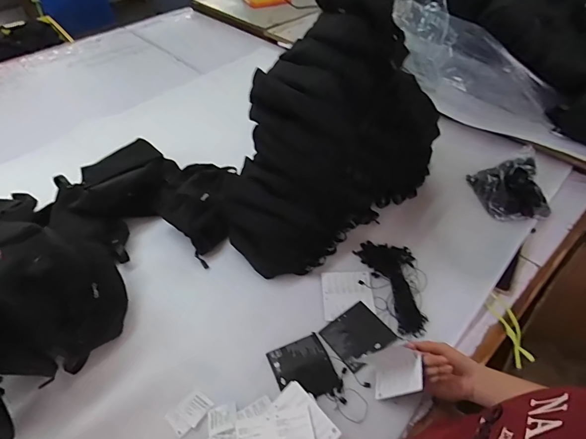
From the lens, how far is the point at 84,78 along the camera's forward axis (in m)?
1.429

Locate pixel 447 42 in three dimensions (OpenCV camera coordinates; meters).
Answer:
(0.381, -0.437, 0.909)

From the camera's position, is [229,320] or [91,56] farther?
[91,56]

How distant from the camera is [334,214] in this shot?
2.459 ft

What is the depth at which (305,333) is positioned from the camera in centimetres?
62.7

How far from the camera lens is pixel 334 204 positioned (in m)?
0.726

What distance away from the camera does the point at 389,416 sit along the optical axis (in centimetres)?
53.3

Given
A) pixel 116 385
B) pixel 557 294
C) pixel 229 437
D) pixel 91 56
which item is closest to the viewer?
pixel 229 437

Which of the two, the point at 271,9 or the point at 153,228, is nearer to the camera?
the point at 153,228

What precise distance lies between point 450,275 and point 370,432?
1.054ft

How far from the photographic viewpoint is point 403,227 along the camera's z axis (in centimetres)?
77.0

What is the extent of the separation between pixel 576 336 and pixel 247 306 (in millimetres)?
1061

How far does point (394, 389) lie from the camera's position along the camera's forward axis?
20.74 inches

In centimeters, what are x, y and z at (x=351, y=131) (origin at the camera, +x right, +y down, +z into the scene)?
(9.3, -13.8, 58.1)

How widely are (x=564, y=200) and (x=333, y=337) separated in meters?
0.661

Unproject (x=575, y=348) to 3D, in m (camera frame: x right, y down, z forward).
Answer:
(0.859, 0.391, 1.118)

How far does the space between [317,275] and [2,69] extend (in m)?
1.469

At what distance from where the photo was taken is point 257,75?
0.592 metres

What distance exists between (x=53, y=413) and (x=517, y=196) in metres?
0.917

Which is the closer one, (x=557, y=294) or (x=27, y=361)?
(x=27, y=361)

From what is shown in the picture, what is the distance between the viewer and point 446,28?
89.3 cm

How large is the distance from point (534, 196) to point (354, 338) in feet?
1.632

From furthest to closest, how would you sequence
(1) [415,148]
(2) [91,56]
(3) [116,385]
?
(2) [91,56] > (1) [415,148] > (3) [116,385]
